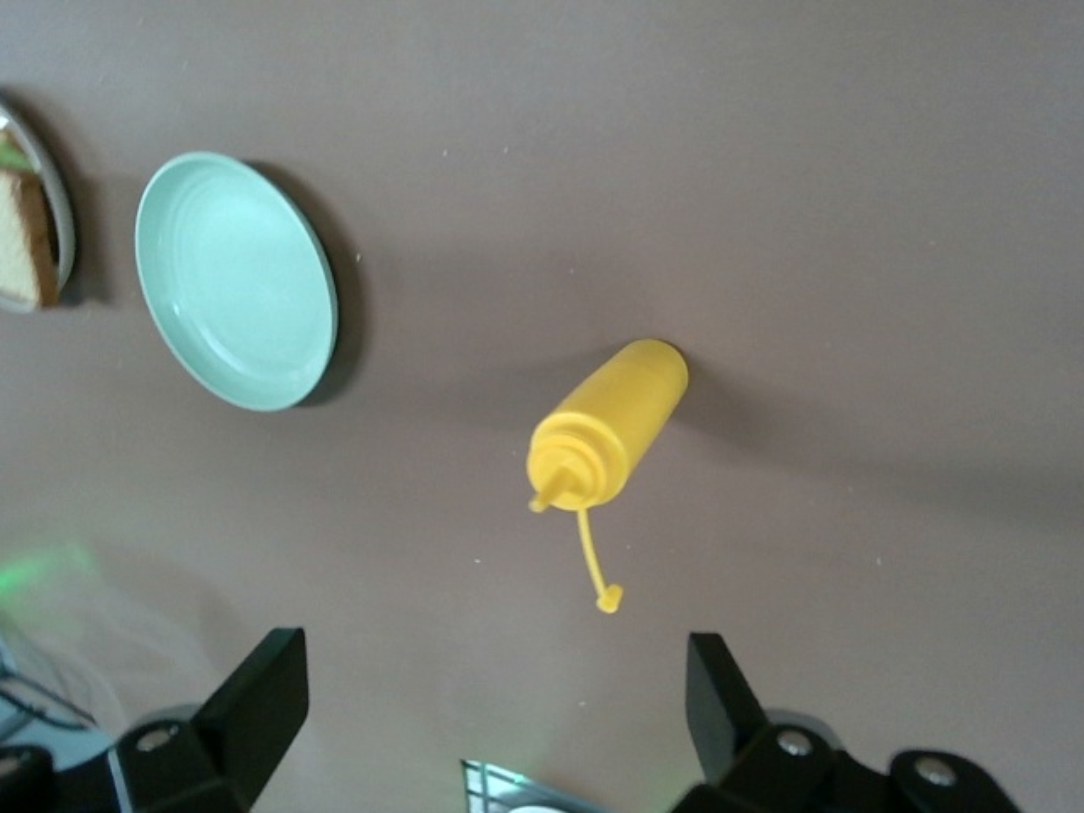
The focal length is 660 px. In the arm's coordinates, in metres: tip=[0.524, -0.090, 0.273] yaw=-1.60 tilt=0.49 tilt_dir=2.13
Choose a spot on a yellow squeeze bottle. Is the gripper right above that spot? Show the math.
Yellow squeeze bottle: pixel (588, 444)
Going straight down, the gripper lands at: (706, 353)
Error right in the picture: about -0.024 m
Error up in the picture: about -0.003 m
Picture right, in the arm's axes = (cos(yaw), sin(yaw)) = (cos(-1.60), sin(-1.60)) = (-0.029, -1.000)
Picture up, in the arm's axes = (-sin(yaw), cos(yaw)) = (1.000, -0.029)
Move = error right * picture right + error up * picture up = -0.024 * (-0.029, -1.000) + (-0.003) * (1.000, -0.029) = (-0.002, 0.024) m
Target = tip + move = (0.524, -0.090) + (-0.002, 0.024) = (0.522, -0.066) m
Distance to move = sqrt((-0.002)^2 + 0.024^2) = 0.024 m
Lined up (within 0.02 m)? 0.024 >= 0.02, so no
